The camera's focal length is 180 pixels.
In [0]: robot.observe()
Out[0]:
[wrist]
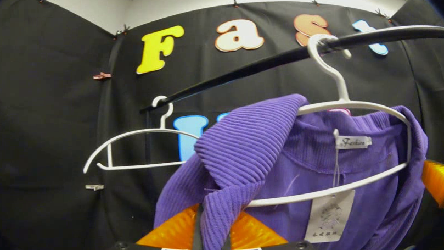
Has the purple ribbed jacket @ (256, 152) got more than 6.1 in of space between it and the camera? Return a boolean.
false
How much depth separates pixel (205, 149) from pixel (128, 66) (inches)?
30.0 in
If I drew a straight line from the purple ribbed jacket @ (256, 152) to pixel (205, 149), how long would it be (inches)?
1.5 in
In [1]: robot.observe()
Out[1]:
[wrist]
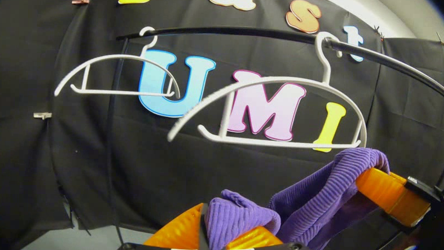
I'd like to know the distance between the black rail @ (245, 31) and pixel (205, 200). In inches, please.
32.9 in
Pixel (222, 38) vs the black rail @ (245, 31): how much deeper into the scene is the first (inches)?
16.8 in
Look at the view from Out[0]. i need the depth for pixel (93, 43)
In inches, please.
31.1 in
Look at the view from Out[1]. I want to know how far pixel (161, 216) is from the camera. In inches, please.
33.2 in
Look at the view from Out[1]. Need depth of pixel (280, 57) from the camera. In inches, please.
28.3 in
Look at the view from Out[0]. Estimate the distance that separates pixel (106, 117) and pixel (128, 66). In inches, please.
14.7 in
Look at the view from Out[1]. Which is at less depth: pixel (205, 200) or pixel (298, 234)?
pixel (298, 234)
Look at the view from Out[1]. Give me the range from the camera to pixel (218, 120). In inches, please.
29.9 in
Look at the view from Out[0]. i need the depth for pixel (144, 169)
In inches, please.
32.2 in
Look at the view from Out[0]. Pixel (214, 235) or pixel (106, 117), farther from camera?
pixel (106, 117)
